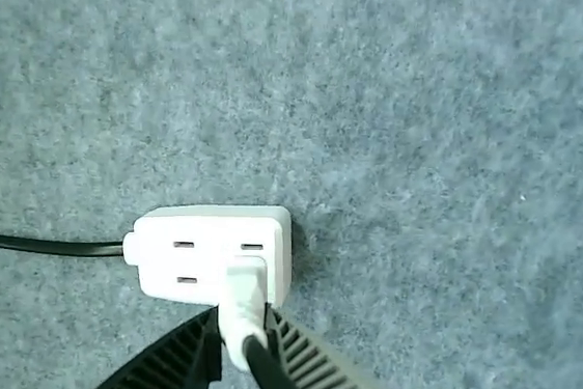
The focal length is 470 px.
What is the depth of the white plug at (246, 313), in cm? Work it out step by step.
True size ≈ 1.3 cm
Endpoints: (218, 313), (265, 313)
Apparent size = 265 − 218 = 47 px
Depth = focal length × true size ÷ apparent size = 470 × 1.3 ÷ 47 = 13.0 cm
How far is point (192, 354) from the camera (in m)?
0.111
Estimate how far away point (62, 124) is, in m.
0.160
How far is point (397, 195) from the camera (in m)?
0.148
